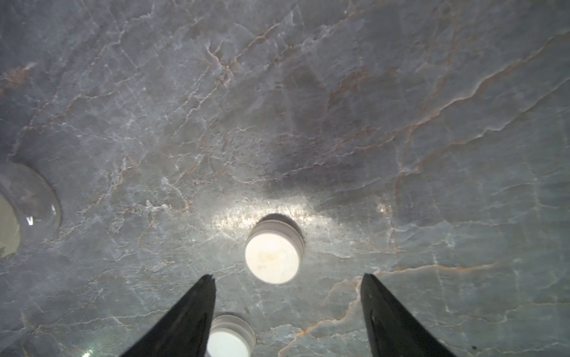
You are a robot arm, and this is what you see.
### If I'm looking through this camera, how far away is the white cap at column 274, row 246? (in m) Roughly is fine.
0.13

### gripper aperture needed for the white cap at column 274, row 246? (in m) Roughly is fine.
0.04

